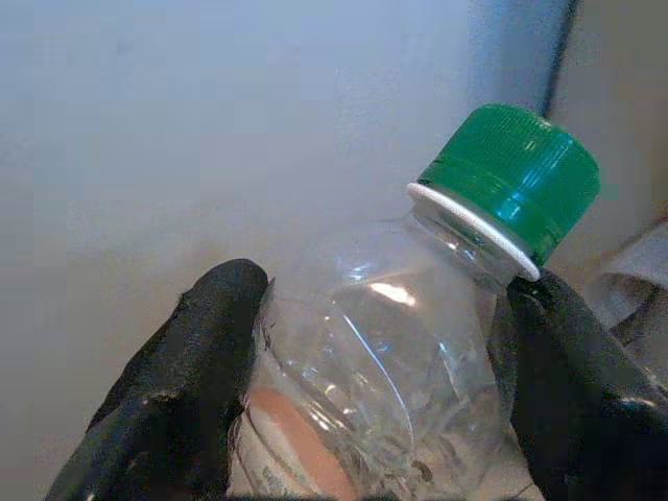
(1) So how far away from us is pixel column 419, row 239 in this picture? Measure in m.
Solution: Approx. 0.081 m
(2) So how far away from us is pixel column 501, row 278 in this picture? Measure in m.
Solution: Approx. 0.078 m
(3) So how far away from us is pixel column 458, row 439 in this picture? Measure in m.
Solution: Approx. 0.079 m
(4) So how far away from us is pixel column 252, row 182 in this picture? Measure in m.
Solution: Approx. 0.329 m
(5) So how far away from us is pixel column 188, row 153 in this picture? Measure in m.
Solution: Approx. 0.286 m
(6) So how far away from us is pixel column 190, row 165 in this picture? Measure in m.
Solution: Approx. 0.292 m
